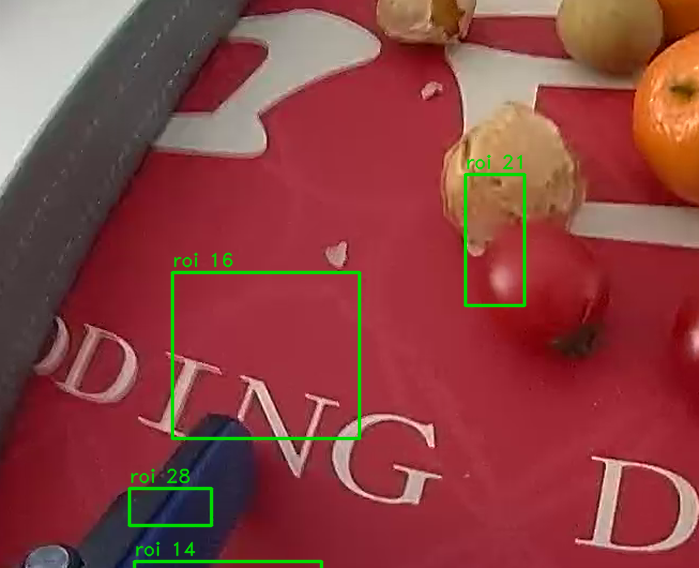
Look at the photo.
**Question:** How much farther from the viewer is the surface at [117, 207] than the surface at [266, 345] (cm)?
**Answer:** approx. 3.2 cm

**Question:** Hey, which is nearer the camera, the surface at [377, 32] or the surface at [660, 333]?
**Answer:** the surface at [660, 333]

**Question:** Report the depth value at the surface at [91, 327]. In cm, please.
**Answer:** approx. 14.8 cm

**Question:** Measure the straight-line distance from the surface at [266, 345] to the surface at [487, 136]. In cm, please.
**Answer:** approx. 6.1 cm

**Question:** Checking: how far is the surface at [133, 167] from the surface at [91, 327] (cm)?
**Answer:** approx. 4.5 cm

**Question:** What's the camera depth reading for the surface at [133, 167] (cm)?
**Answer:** approx. 16.9 cm

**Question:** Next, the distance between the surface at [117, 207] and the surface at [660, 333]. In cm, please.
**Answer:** approx. 13.4 cm

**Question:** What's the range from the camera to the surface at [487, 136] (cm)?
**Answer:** approx. 12.1 cm

